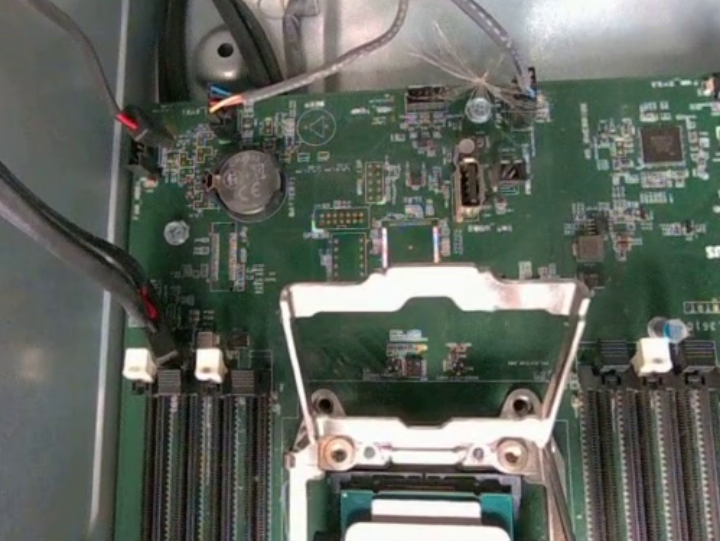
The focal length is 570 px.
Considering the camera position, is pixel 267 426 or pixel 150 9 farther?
pixel 150 9

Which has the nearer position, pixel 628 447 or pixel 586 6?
pixel 628 447

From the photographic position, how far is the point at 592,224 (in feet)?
0.551

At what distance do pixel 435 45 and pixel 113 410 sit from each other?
0.155 m

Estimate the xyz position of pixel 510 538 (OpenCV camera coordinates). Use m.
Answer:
(0.037, 0.067, 0.147)

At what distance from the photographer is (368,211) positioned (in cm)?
17.2

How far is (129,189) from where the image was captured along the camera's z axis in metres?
0.177

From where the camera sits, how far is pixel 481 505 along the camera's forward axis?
0.499 ft

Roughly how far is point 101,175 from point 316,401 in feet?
0.304

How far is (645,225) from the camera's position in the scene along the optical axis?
16.7 cm

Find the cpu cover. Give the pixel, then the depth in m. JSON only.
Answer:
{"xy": [430, 286], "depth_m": 0.115}

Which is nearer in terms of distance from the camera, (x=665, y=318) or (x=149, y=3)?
(x=665, y=318)

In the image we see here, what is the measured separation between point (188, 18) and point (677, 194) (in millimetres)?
173

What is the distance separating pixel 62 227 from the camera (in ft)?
0.364

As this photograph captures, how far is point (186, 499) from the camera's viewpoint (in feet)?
0.530

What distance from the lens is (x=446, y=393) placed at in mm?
164

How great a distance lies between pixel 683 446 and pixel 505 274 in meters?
0.063

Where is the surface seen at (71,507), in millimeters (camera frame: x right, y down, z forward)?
(-77, 63, 147)
